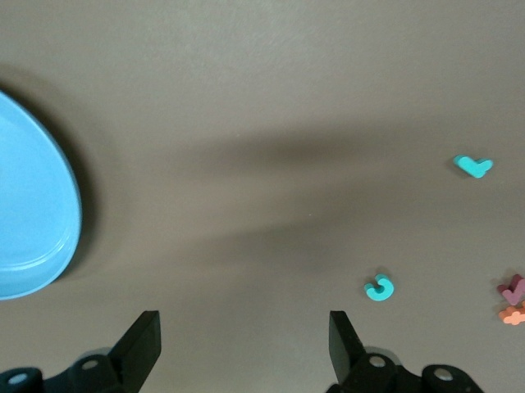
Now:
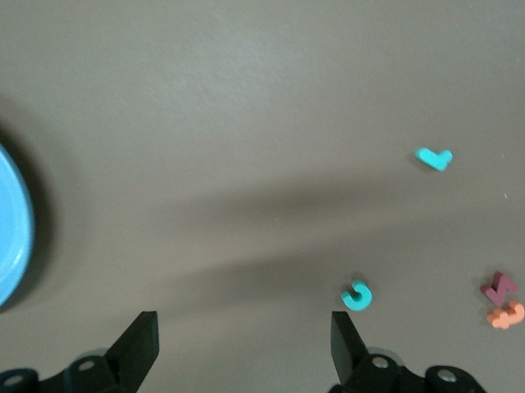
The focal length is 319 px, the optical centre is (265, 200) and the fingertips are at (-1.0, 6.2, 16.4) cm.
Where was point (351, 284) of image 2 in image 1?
[375, 278]
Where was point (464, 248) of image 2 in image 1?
[488, 251]
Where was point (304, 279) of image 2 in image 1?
[331, 270]
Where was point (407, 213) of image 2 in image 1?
[437, 215]
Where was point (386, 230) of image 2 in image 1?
[415, 230]
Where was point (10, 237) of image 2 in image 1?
[58, 217]
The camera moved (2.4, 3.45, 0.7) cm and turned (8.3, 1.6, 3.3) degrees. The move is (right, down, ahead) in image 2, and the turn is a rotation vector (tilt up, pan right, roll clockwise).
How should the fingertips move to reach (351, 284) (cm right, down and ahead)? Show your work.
Same point in image 1: (375, 278)
Lens distortion: small
With the camera's turn undone = (375, 278) rotated by (-8.3, -1.6, -3.3) degrees = (376, 321)
Shift in y = 321 - 284 = 37 px
Pixels from centre = 321 - 200 = 121 px
Depth = (focal length * move down - pixels from centre * move ahead) / shift = (319 * 3.45 - 121 * 0.7) / 37 = (1100.55 - 84.7) / 37 = 1015.85 / 37 = 27.5 cm
Right of the camera = (x - centre x) * depth / focal length = (351 - 265) * 27.5 / 319 = 7.4 cm
Down from the camera = (y - centre y) * depth / focal length = (284 - 200) * 27.5 / 319 = 7.2 cm
Offset = (right, down, depth) - fingertips = (7.4, 7.2, 27.5) - (-1.0, 6.2, 16.4) = (8.4, 1.0, 11.1) cm
Would closing now pinch that exact spot? no
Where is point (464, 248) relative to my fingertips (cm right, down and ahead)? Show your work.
Same point in image 1: (488, 251)
Lens distortion: small
With the camera's turn undone = (488, 251) rotated by (-8.3, -1.6, -3.3) degrees = (486, 285)
Shift in y = 285 - 248 = 37 px
Pixels from centre = 285 - 200 = 85 px
Depth = (focal length * move down - pixels from centre * move ahead) / shift = (319 * 3.45 - 85 * 0.7) / 37 = (1100.55 - 59.5) / 37 = 1041.05 / 37 = 28.1 cm
Right of the camera ≈ 17.8 cm
Down from the camera ≈ 4.3 cm
Offset = (right, down, depth) - fingertips = (17.8, 4.3, 28.1) - (-1.0, 6.2, 16.4) = (18.8, -1.9, 11.7) cm
Would closing now pinch that exact spot? no
